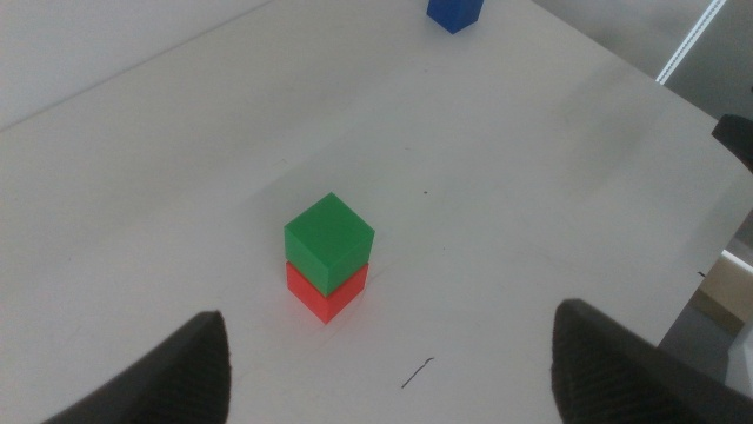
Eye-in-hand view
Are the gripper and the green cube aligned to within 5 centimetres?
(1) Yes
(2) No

2

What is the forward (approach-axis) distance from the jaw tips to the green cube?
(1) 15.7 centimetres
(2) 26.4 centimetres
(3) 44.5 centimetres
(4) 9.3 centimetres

2

